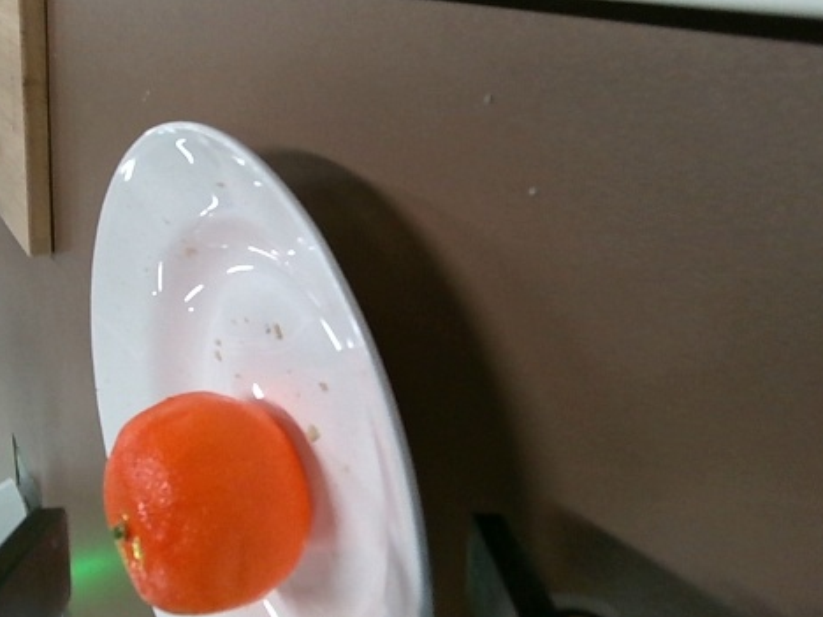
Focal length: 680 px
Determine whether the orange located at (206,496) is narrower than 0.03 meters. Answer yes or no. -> no
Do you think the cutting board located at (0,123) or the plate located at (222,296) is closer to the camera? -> plate
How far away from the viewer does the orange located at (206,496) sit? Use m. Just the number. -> 0.202
